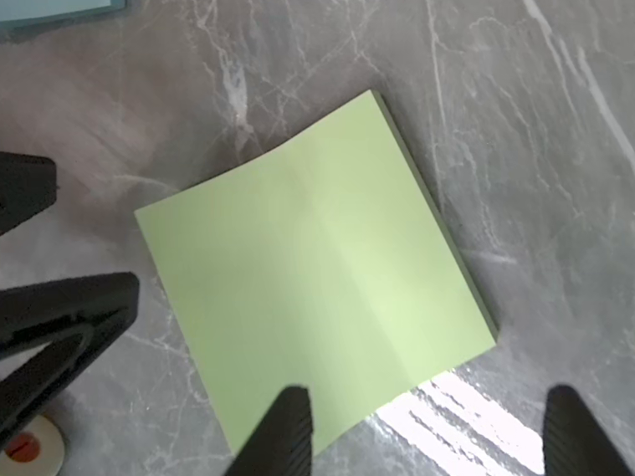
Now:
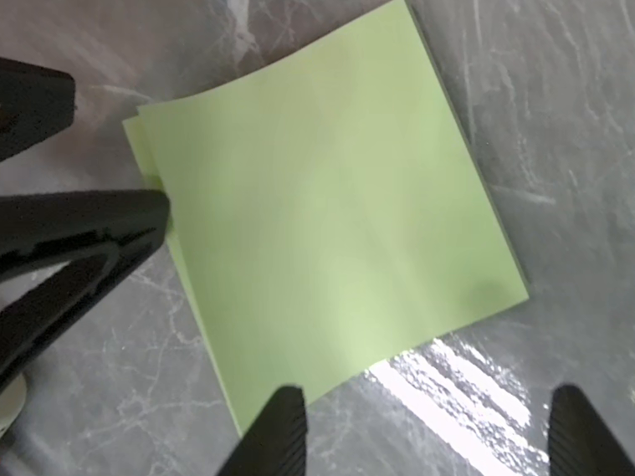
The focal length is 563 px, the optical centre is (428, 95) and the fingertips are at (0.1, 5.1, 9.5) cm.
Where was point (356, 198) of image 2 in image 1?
[343, 266]
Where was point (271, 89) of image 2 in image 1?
[260, 176]
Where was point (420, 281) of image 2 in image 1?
[400, 338]
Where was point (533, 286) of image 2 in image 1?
[501, 337]
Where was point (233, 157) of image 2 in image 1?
[228, 238]
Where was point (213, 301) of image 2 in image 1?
[217, 366]
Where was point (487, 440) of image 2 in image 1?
out of view
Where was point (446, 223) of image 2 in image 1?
[420, 285]
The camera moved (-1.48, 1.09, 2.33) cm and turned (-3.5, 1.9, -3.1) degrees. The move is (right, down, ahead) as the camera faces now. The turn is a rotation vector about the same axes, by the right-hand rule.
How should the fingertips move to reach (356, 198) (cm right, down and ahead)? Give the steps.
In image 1: (343, 266)
Lens distortion: small
Without the rotation = (343, 266) rotated by (3.5, -1.9, 3.1) degrees = (317, 225)
Disparity in x = 317 − 356 = -39 px
Pixels from centre = 317 − 428 = -111 px
Depth = (focal length × move right − pixels from centre × move ahead) / disparity = (563 × (-1.48) − (-111) × 2.33) / (-39) = (-833.24 − (-258.63)) / (-39) = -574.61 / (-39) = 14.7 cm
Right of the camera ≈ -1.9 cm
Down from the camera ≈ 2.5 cm
Offset = (right, down, depth) − fingertips = (-1.9, 2.5, 14.7) − (0.1, 5.1, 9.5) = (-2.0, -2.6, 5.2) cm
Would the fingertips close on that exact spot? no
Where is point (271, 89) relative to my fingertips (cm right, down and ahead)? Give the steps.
In image 1: (260, 176)
Lens distortion: small, but non-square pixels can throw off triangulation
Estimated depth ≈ 15.1 cm
Right of the camera = (x − centre x) × depth / focal length = (271 − 428) × 15.1 / 563 = -4.2 cm
Down from the camera = (y − centre y) × depth / focal length = (89 − 95) × 15.1 / 563 = -0.2 cm
Offset = (right, down, depth) − fingertips = (-4.2, -0.2, 15.1) − (0.1, 5.1, 9.5) = (-4.3, -5.3, 5.6) cm
Would the fingertips close on that exact spot? no
